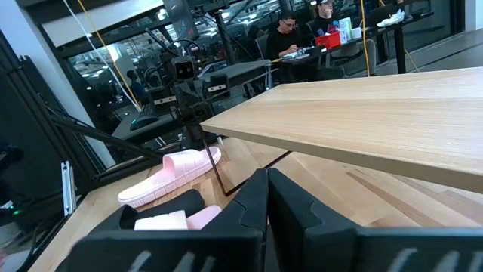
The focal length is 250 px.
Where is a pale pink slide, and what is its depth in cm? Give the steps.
Position in the image: (186, 163)
Opposite edges: (118, 198), (207, 153)
Size in pixels = sqrt((207 - 118)^2 + (198 - 153)^2) = 100 px
Actual size ≈ 21.7 cm
Distance from the camera = focal length * actual size / size in pixels = 250 * 21.7 / 100 = 54.2 cm
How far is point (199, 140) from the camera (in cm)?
75.4
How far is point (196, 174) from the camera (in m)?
0.582
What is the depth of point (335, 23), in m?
2.726
